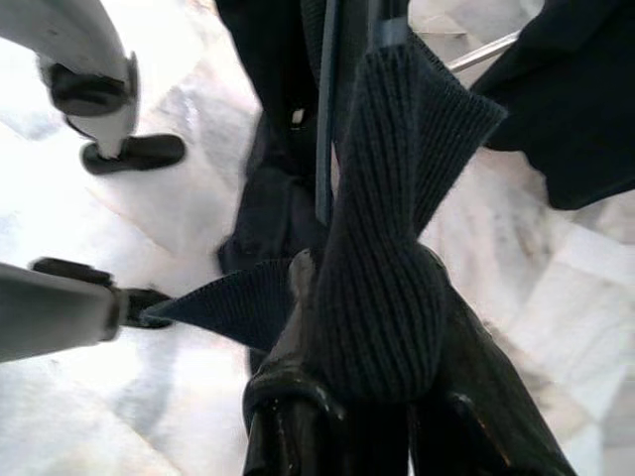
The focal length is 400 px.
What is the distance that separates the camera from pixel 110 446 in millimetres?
712

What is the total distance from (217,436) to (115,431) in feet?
0.598

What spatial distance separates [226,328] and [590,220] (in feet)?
3.686

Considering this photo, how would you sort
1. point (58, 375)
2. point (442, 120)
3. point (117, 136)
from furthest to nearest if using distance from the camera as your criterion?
point (58, 375) > point (117, 136) > point (442, 120)

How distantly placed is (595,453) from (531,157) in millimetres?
686

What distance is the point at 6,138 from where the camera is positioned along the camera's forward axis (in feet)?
2.353

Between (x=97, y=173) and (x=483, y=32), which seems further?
(x=483, y=32)

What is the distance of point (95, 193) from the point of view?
0.733 metres

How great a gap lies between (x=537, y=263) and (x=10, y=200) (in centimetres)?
111.5

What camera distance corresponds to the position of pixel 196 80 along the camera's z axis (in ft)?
2.672

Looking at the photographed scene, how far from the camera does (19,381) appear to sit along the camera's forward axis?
694mm

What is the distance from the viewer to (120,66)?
0.392 meters

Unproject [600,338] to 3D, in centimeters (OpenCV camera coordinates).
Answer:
(67.4, 25.3, 94.1)

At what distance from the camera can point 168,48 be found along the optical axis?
0.813m

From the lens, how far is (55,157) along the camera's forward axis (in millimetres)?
730

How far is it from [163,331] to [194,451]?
0.757 ft

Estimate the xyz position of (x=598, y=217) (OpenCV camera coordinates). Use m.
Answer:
(0.705, -0.037, 0.991)

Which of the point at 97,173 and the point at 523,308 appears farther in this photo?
the point at 523,308

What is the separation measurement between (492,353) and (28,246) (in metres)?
0.874

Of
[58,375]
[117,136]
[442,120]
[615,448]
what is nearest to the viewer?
[442,120]

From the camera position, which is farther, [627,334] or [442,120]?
[627,334]

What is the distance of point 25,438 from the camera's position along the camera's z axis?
68.7 centimetres

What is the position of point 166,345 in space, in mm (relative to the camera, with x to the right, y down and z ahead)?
(-289, 216, 756)
